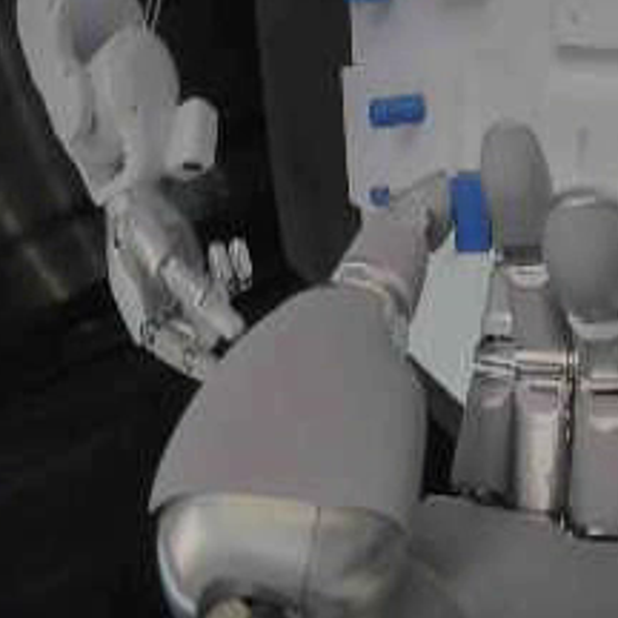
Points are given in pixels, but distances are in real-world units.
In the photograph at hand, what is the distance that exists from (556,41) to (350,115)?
0.218m

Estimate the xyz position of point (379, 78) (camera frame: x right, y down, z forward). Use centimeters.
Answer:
(4.9, -14.7, 28.4)

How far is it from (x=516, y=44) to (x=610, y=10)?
5.9 centimetres

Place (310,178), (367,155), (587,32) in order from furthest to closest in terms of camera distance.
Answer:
(310,178) → (367,155) → (587,32)

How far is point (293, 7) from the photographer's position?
17.55 inches

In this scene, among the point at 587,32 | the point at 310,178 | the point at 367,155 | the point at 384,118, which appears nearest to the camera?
the point at 587,32

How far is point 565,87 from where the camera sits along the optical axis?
0.140m

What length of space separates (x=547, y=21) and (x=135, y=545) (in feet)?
3.299

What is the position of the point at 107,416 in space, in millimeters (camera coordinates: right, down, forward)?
(-655, 268, 1186)

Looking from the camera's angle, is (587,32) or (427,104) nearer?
(587,32)

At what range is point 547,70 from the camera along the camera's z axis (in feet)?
0.482

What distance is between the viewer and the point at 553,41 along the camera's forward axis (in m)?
0.138

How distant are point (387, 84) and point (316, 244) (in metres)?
0.296

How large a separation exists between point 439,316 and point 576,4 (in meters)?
0.203

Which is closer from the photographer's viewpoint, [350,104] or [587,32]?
[587,32]

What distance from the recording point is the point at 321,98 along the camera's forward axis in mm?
424

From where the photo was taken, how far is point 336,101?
15.37 inches

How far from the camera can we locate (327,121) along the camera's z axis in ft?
1.386

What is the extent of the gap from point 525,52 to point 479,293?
124mm

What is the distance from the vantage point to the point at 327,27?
368 mm

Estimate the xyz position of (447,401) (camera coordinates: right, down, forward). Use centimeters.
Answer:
(11.5, 6.5, 31.0)

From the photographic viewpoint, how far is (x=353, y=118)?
0.332 m
